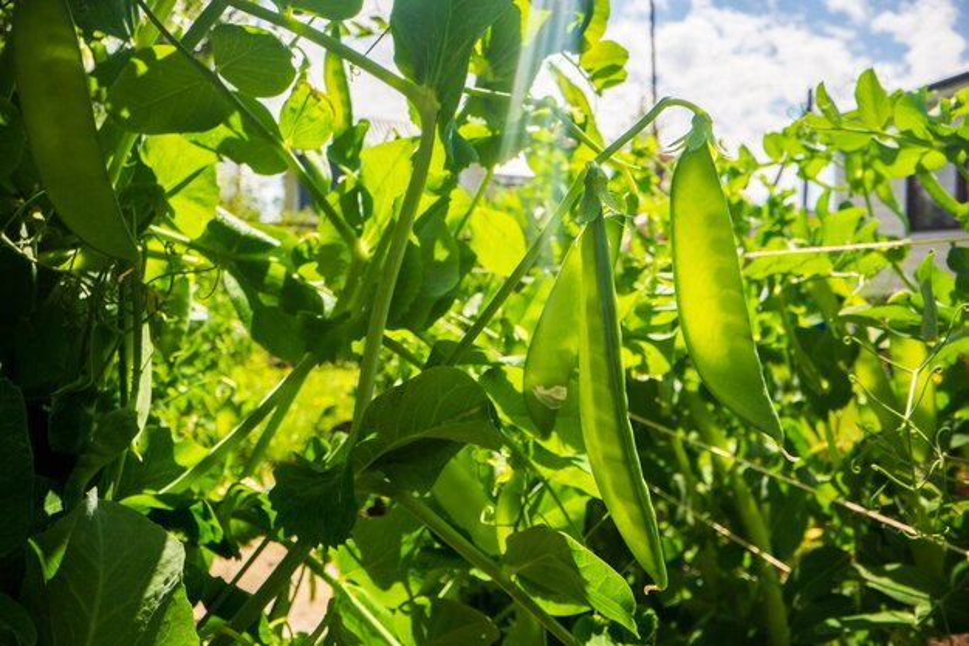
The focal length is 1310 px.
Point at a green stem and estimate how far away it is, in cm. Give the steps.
Location: (393, 273)
Endpoints: (350, 443), (434, 112)
Apparent size = √((434 − 350)² + (443 − 112)²) = 341 px
Actual size ≈ 7.2 cm
Distance from the camera = focal length × actual size / apparent size = 1310 × 7.2 / 341 = 27.7 cm
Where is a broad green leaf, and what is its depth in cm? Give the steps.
Location: (426, 415)
Endpoints: (364, 432), (488, 400)
Apparent size = √((488 − 364)² + (432 − 400)²) = 128 px
Actual size ≈ 2.7 cm
Distance from the camera = focal length × actual size / apparent size = 1310 × 2.7 / 128 = 27.6 cm
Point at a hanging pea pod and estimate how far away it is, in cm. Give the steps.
Location: (610, 405)
Endpoints: (588, 182), (660, 587)
Apparent size = √((660 − 588)² + (587 − 182)²) = 411 px
Actual size ≈ 8.2 cm
Distance from the camera = focal length × actual size / apparent size = 1310 × 8.2 / 411 = 26.1 cm
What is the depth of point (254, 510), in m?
0.325
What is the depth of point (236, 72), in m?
0.300
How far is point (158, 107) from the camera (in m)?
0.290
